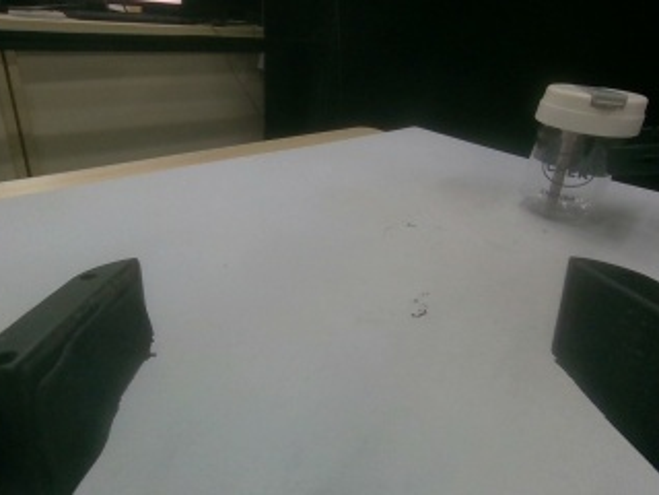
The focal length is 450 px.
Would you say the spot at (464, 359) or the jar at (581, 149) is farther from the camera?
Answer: the jar at (581, 149)
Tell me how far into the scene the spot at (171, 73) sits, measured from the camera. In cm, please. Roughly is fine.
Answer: around 154 centimeters
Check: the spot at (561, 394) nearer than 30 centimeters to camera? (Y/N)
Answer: Y
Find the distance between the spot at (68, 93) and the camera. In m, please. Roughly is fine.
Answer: around 1.32 meters
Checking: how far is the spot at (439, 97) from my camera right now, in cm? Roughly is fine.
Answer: around 101 centimeters
